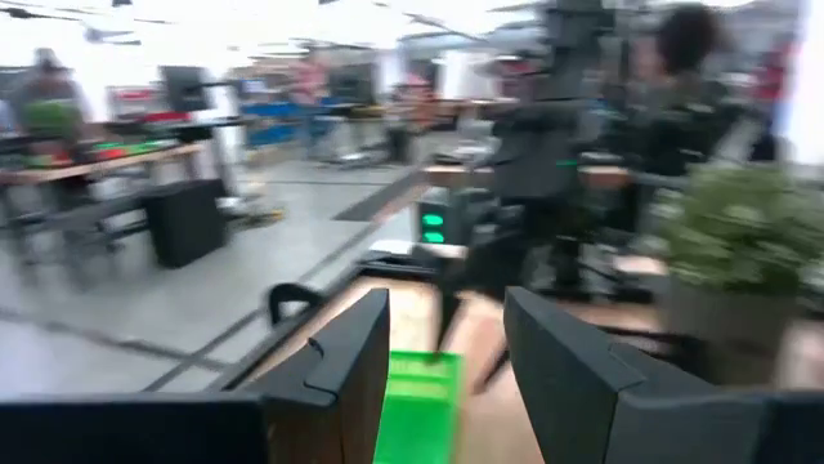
Query: Seen from the wrist camera, if the arm fetches the plant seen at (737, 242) and brings it back to the gripper's starting point, is the trip out a move to the left?
Result: no
Query: Bucketing x into two bins where bin 0 is the right half, which does the plant fall in, column 0 or column 1?
Result: column 0
